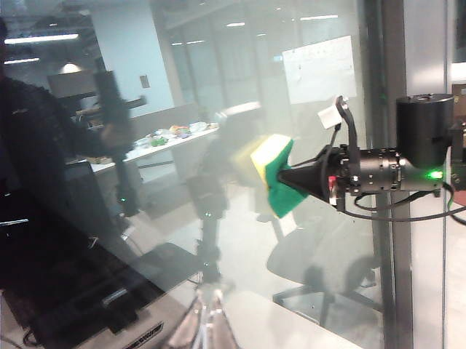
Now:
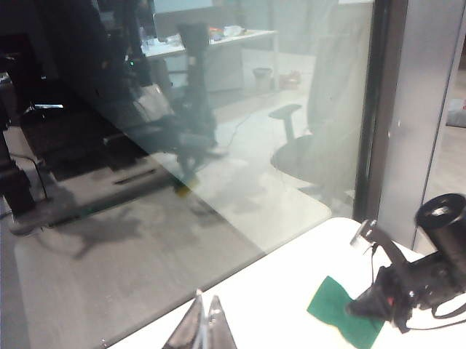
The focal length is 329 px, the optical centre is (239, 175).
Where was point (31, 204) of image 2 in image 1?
out of view
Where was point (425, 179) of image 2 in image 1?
[443, 288]
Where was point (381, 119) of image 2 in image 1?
[399, 252]
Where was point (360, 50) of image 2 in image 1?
hidden
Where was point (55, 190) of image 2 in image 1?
out of view
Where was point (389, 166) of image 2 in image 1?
[414, 293]
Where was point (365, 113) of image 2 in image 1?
[380, 245]
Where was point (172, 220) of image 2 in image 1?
out of view
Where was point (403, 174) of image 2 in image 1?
[426, 294]
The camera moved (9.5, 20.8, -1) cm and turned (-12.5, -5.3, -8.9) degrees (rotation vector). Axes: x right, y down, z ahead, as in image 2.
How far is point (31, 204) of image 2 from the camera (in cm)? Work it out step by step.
In image 1: out of view, so can't triangulate
Depth ≈ 95.5 cm
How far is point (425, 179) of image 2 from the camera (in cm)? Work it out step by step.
In image 1: (443, 288)
Lens distortion: small
With the camera's turn undone = (443, 288) rotated by (12.5, 5.3, 8.9) degrees = (459, 249)
Disparity in y = 249 - 179 = 70 px
Pixels from centre = 249 - 175 = 74 px
Depth = (focal length · move down - pixels from centre · move ahead) / disparity = (329 · 20.8 - 74 · (-1)) / 70 = (6843.2 - (-74)) / 70 = 6917.2 / 70 = 98.8 cm
